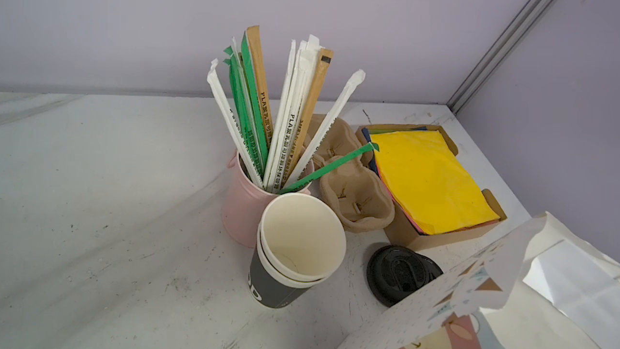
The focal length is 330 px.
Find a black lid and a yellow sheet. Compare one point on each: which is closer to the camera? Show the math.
Black lid: pixel (401, 271), depth ~ 44.9 cm
Yellow sheet: pixel (423, 175), depth ~ 55.5 cm
Comparison: 44.9 < 55.5
Answer: black lid
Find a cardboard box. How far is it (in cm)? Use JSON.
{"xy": [401, 231], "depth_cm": 48.8}
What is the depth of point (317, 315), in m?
0.409
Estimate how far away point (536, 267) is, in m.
0.220
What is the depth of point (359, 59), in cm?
66.0
